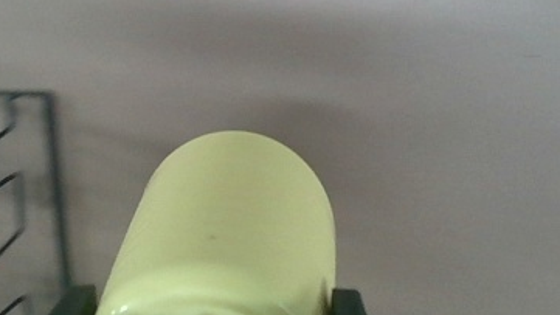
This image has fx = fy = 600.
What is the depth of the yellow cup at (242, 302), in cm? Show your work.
True span ≈ 5.3 cm
Opposite edges: (103, 295), (326, 307)
Span in pixels = √((326 − 103)² + (307 − 295)²) = 223 px
Depth = focal length × true span ÷ span in pixels = 600 × 5.3 ÷ 223 = 14.3 cm
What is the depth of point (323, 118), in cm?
37.1
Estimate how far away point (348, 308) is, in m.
0.141
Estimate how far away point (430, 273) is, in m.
0.381
